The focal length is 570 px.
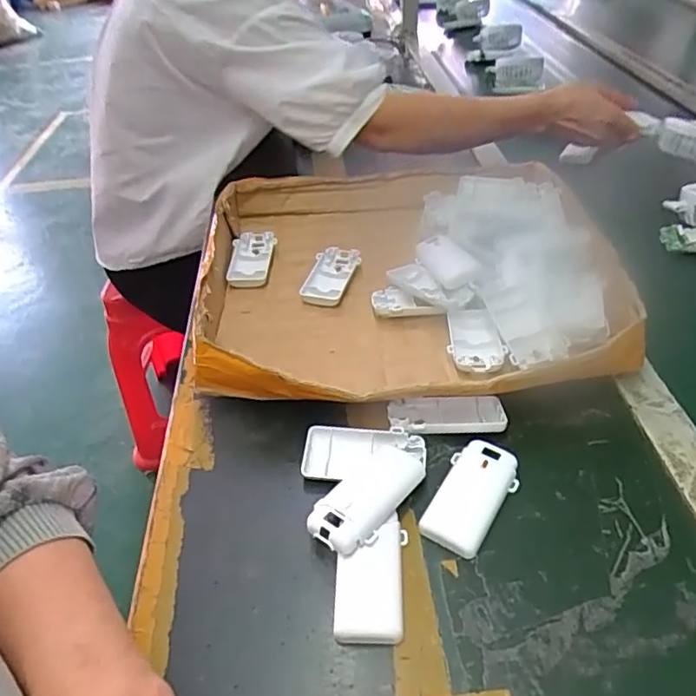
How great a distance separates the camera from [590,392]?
49.3cm

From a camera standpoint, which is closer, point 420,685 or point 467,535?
point 420,685

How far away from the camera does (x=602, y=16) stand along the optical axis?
1.84 m

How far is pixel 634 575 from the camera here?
0.38m

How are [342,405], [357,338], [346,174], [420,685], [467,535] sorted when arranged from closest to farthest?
[420,685], [467,535], [342,405], [357,338], [346,174]

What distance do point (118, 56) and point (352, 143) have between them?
12.74 inches

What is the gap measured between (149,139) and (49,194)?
1615 millimetres

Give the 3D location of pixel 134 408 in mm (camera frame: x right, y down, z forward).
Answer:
(-452, 128, 1205)

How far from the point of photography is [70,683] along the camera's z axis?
0.823 feet

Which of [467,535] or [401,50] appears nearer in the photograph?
[467,535]

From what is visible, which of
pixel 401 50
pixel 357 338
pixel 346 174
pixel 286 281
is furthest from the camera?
pixel 401 50

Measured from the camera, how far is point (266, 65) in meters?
0.69

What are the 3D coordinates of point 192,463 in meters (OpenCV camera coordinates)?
(-0.128, 0.095, 0.467)

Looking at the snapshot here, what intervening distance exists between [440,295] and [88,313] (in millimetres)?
1510

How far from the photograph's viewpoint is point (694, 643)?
13.61 inches

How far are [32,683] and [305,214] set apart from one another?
0.58 m

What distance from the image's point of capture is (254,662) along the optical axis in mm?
354

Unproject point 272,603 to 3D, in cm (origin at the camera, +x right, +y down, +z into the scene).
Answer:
(-5.1, 17.0, 37.9)

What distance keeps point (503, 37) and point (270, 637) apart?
1260mm

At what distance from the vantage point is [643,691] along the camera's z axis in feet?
1.08

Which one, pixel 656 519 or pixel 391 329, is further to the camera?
pixel 391 329

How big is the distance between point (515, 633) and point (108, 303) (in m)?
0.93

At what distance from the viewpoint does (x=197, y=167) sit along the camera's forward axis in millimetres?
803
